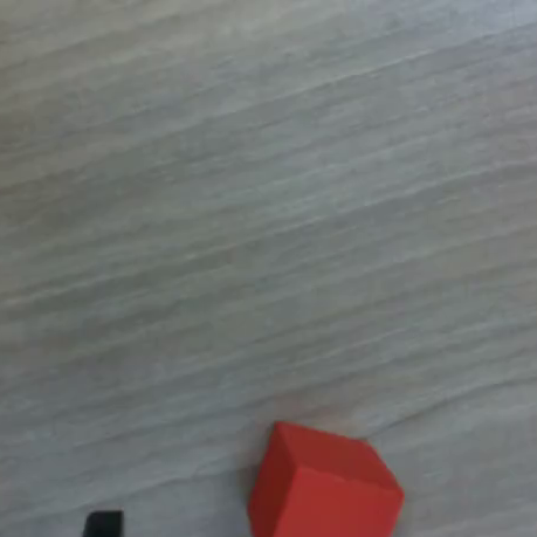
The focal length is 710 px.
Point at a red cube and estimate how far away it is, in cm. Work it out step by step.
Pixel: (326, 500)
Opposite edges: (254, 486), (395, 520)
Apparent span = √((395 − 254)² + (520 − 486)²) = 145 px
Physical span ≈ 3.4 cm
Depth = focal length × physical span ÷ apparent span = 710 × 3.4 ÷ 145 = 16.6 cm
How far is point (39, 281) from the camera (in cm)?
16.9
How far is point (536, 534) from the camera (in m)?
0.191
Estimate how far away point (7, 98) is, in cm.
16.0
